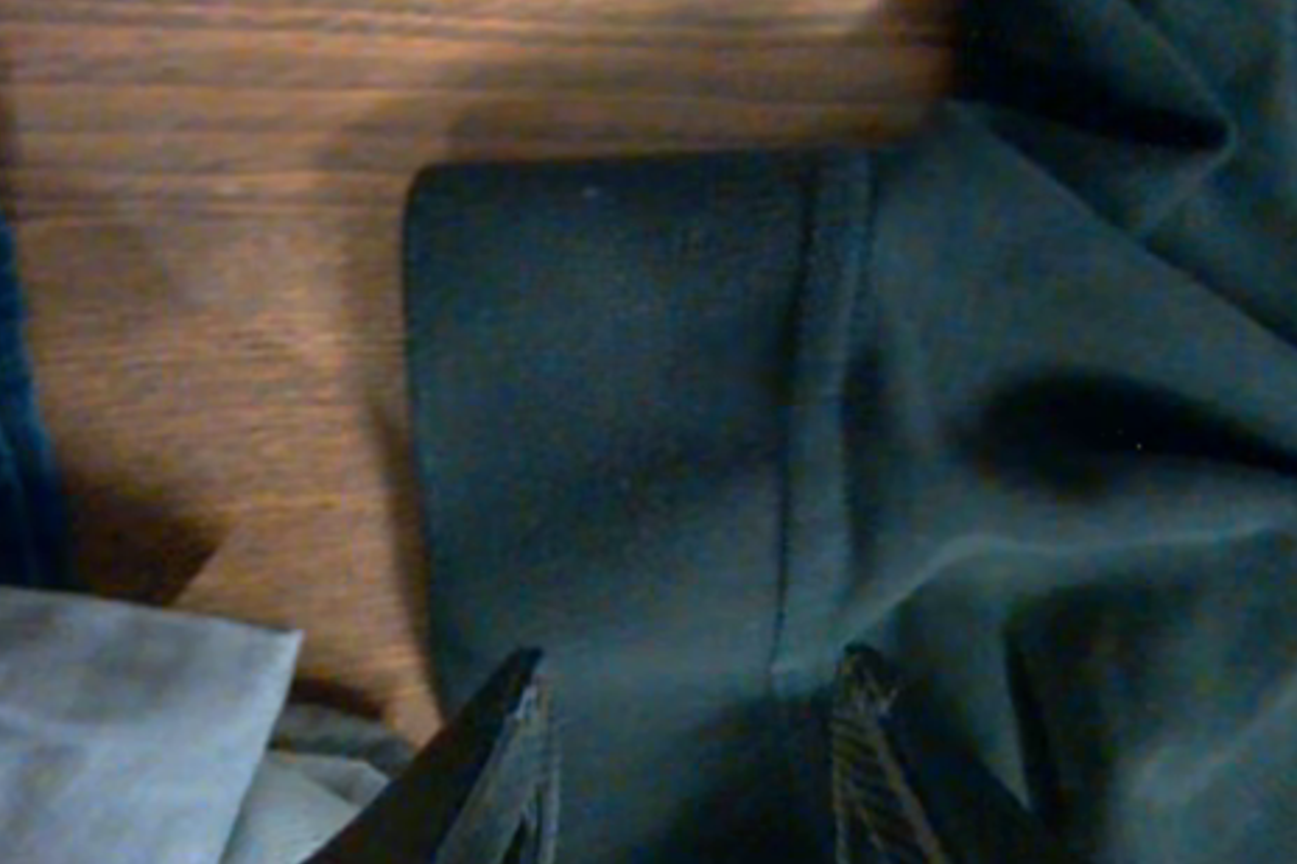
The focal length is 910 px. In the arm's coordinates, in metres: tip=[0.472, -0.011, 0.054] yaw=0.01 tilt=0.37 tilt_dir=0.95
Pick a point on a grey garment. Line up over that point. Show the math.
Grey garment: at (37, 725)
Where the gripper would land: (621, 529)
Error right in the picture ≈ -0.073 m
Error up in the picture ≈ -0.011 m
Picture right, in the arm's axes = (cos(yaw), sin(yaw)) = (cos(0.01), sin(0.01)) = (1.000, 0.010)
Picture up, in the arm's axes = (-sin(yaw), cos(yaw)) = (-0.010, 1.000)
Move = error right × picture right + error up × picture up = -0.073 × (1.000, 0.010) + (-0.011) × (-0.010, 1.000) = (-0.073, -0.012) m
New position = tip + move = (0.472, -0.011) + (-0.073, -0.012) = (0.399, -0.023) m
Distance to move = √((-0.073)² + (-0.012)²) = 0.074 m
Lined up before moving (within 0.02 m)? 0.074 ≥ 0.02, so no
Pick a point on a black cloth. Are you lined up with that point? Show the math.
Black cloth: at (1069, 398)
Where the gripper would land: (621, 529)
Error right in the picture ≈ 0.086 m
Error up in the picture ≈ 0.018 m
Picture right, in the arm's axes = (cos(yaw), sin(yaw)) = (cos(0.01), sin(0.01)) = (1.000, 0.010)
Picture up, in the arm's axes = (-sin(yaw), cos(yaw)) = (-0.010, 1.000)
Move = error right × picture right + error up × picture up = 0.086 × (1.000, 0.010) + 0.018 × (-0.010, 1.000) = (0.086, 0.019) m
New position = tip + move = (0.472, -0.011) + (0.086, 0.019) = (0.558, 0.008) m
Distance to move = √(0.086² + 0.019²) = 0.088 m
Lined up (within 0.02 m)? 0.088 ≥ 0.02, so no
